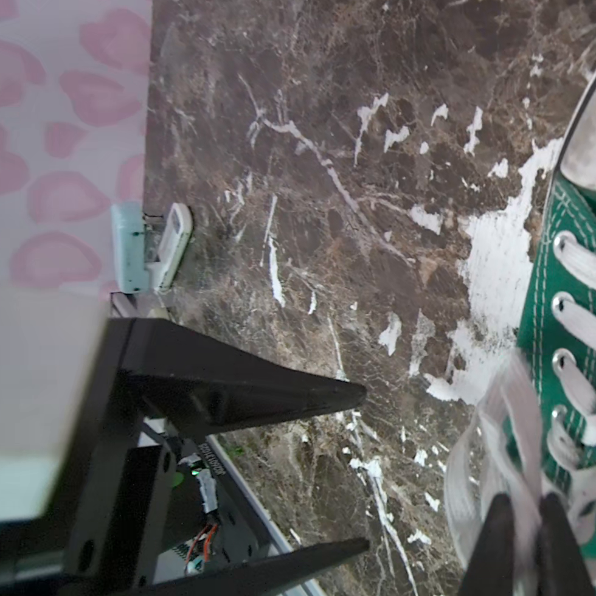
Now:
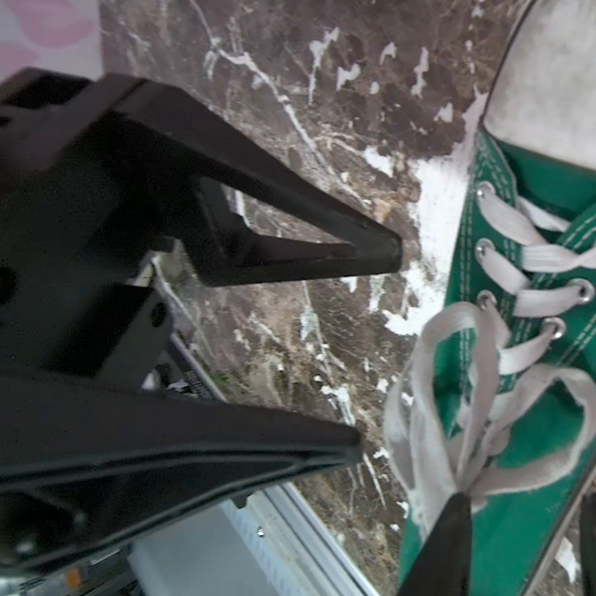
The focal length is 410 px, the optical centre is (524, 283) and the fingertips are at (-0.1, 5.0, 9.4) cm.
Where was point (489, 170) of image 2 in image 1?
[571, 219]
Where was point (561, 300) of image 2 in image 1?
out of view
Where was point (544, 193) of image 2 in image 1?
out of view
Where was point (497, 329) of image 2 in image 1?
[580, 392]
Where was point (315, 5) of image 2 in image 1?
[365, 74]
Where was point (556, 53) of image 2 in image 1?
out of view
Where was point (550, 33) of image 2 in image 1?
out of view
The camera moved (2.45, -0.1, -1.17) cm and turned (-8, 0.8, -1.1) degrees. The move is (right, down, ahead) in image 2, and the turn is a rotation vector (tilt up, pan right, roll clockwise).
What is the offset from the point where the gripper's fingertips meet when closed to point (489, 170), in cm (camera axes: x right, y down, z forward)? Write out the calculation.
Same point in image 1: (571, 219)
Lens distortion: small
Corrected for the turn = (571, 219) rotated by (8, -0.8, 1.1) degrees = (568, 160)
Shift in x = 568 - 489 = 79 px
Pixels from centre = 568 - 524 = 44 px
Depth = (focal length * move right - pixels from centre * move ahead) / shift = (410 * 2.45 - 44 * (-1.17)) / 79 = (1004.5 - (-51.48)) / 79 = 1055.98 / 79 = 13.4 cm
Right of the camera: about -1.1 cm
Down from the camera: about -3.4 cm
From the fingertips = (right, down, depth) - fingertips = (-1.1, -3.4, 13.4) - (-0.1, 5.0, 9.4) = (-1.0, -8.4, 4.0) cm
If I closed now, would that point be between the fingertips? no
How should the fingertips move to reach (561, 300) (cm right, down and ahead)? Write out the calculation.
Same point in image 1: out of view, so can't triangulate
Estimated depth: about 13.0 cm
Right of the camera = (x - centre x) * depth / focal length = (561 - 524) * 13.0 / 410 = 1.2 cm
Down from the camera = (y - centre y) * depth / focal length = (300 - 283) * 13.0 / 410 = 0.5 cm
From the fingertips = (right, down, depth) - fingertips = (1.2, 0.5, 13.0) - (-0.1, 5.0, 9.4) = (1.3, -4.5, 3.6) cm
If I closed now, would that point be between the fingertips? no
